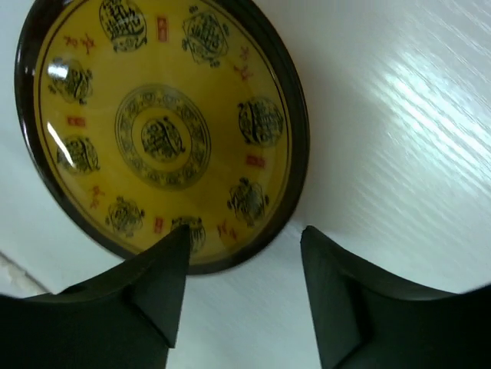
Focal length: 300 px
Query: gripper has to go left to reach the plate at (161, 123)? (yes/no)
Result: Yes
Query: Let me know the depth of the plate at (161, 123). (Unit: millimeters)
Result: 147
